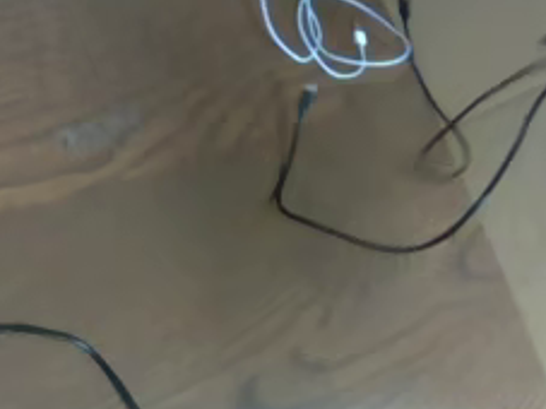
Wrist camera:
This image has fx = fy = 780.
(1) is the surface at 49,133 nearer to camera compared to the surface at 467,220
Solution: yes
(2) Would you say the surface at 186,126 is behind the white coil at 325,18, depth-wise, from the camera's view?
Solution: no
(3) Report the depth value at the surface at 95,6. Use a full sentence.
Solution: From the viewpoint of this photo, the surface at 95,6 is 24.9in away.
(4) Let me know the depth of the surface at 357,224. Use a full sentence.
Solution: The surface at 357,224 lies at roughly 31.5in from the camera.
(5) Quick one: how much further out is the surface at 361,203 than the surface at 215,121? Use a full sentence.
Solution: The difference in camera distance, the surface at 361,203 minus the surface at 215,121, is 4.8in.
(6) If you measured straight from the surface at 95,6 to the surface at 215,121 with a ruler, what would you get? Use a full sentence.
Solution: Going straight from the surface at 95,6 to the surface at 215,121 covers 5.5in.
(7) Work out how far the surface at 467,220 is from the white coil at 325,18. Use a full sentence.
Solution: Measured in 3D, the distance from the surface at 467,220 to the white coil at 325,18 is 11.5in.
